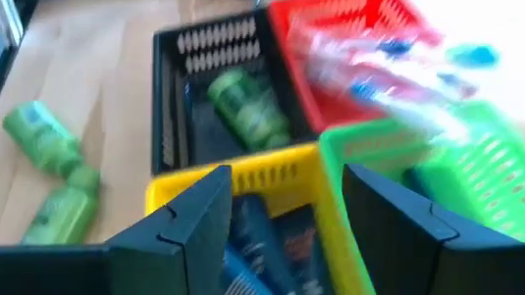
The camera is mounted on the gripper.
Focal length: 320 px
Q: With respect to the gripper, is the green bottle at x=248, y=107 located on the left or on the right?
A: Left.
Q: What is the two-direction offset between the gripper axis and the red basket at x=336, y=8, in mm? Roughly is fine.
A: 60 millimetres right, then 50 millimetres up.
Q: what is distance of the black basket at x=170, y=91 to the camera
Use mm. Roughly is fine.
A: Approx. 275 millimetres.
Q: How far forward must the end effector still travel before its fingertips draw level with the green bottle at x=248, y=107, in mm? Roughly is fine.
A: Approx. 156 millimetres.
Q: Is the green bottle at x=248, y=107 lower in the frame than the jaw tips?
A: No.
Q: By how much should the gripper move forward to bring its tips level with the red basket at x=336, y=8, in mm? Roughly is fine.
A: Approx. 230 millimetres.
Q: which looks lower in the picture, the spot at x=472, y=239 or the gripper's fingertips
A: The spot at x=472, y=239.
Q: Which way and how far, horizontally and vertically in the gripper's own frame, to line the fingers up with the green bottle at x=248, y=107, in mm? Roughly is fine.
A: 22 millimetres left, then 27 millimetres down.
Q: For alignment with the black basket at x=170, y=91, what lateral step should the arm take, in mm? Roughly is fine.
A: 91 millimetres left.
